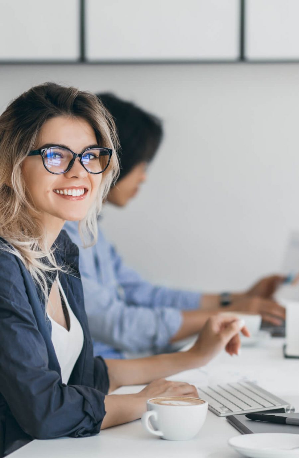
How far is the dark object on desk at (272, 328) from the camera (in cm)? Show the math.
Opposite edges: (260, 328), (285, 329)
Actual size ≈ 6.2 cm
Size in the image = √((285 - 260)² + (329 - 328)²) = 25 px
Focal length ≈ 1010 px
Depth = focal length × actual size / size in the image = 1010 × 6.2 / 25 = 250.5 cm
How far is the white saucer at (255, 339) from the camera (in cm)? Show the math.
Opposite edges: (241, 343), (269, 335)
Actual size ≈ 6.7 cm
Size in the image = √((269 - 241)² + (343 - 335)²) = 29 px
Depth = focal length × actual size / size in the image = 1010 × 6.7 / 29 = 233.3 cm
